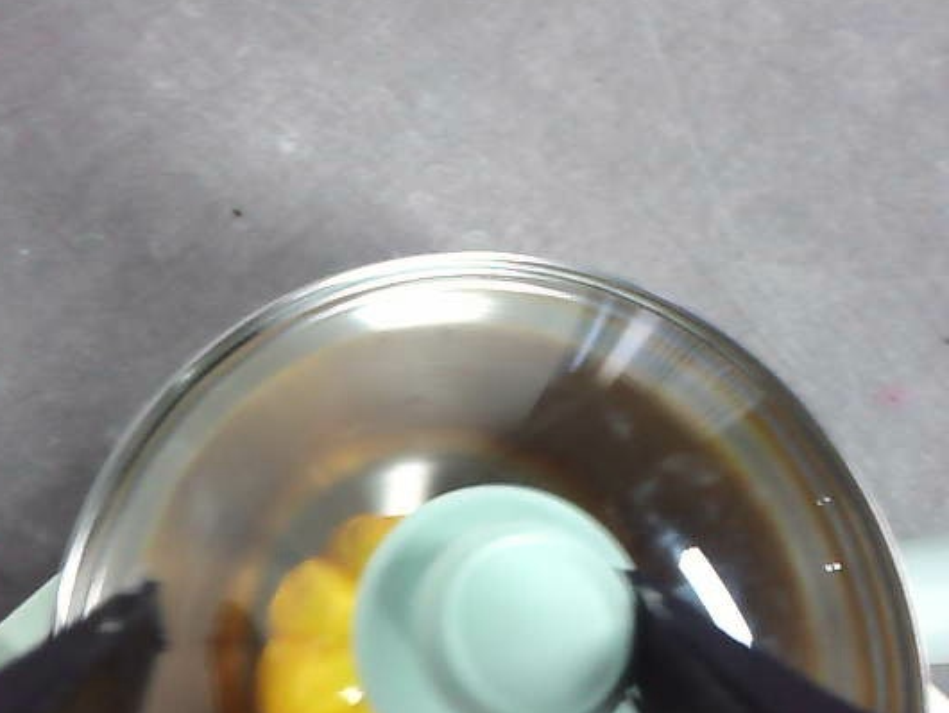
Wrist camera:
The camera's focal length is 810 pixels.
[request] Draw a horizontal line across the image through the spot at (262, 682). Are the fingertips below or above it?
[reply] The fingertips appear above the spot at (262, 682) in the image.
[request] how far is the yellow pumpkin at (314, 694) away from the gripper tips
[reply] The straight-line distance between the gripper tips and the yellow pumpkin at (314, 694) is 0.065 m.
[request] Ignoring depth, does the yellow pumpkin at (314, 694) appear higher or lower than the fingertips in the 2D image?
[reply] The yellow pumpkin at (314, 694) is lower in the 2D image.
